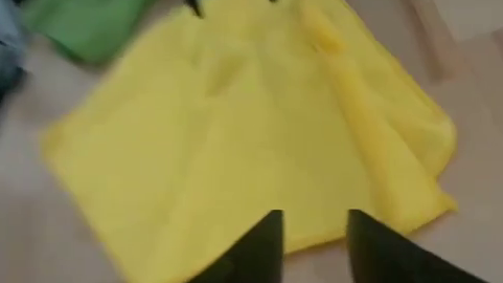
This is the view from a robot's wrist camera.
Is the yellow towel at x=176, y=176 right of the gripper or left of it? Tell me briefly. The yellow towel? left.
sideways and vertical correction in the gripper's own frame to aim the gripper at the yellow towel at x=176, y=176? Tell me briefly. Move 3.7 inches to the left and 1.6 inches down.
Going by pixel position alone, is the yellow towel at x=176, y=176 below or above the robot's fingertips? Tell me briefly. In the photo, the yellow towel at x=176, y=176 is above the robot's fingertips.
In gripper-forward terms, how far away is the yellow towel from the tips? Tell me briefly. About 5.2 inches.
